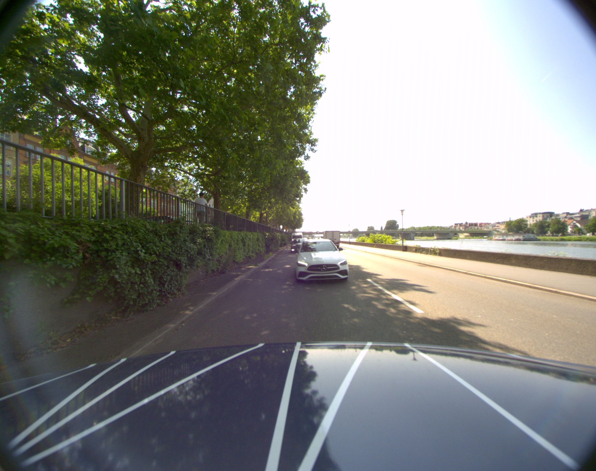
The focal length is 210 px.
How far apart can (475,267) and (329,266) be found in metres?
8.42

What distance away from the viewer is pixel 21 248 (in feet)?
7.86

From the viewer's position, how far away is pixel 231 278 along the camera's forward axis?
831 centimetres

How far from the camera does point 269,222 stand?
55713 millimetres

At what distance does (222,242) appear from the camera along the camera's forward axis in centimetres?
901

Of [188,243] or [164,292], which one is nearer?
[164,292]

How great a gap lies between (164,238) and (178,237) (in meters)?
0.64

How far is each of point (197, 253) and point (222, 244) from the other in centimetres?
310

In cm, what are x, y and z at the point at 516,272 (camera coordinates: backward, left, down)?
(-895, -928, 146)

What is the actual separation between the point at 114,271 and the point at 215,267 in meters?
4.70

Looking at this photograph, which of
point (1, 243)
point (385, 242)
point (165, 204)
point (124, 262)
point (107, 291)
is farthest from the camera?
point (385, 242)

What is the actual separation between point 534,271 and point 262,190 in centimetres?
2016

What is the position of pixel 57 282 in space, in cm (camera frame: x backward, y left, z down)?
(-265, 306, 56)

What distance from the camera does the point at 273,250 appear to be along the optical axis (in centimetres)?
2105

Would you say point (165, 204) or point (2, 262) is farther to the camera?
point (165, 204)

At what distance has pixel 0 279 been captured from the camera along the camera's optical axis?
96.4 inches

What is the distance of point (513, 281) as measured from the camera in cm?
723

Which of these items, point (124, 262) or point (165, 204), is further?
point (165, 204)

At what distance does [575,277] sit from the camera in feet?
24.4

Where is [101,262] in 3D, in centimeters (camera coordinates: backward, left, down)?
(-338, 320, 40)

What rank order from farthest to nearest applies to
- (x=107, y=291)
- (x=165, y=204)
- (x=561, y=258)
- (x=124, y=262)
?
1. (x=561, y=258)
2. (x=165, y=204)
3. (x=124, y=262)
4. (x=107, y=291)

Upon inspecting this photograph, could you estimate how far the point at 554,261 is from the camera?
806cm

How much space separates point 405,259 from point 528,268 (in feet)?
19.5
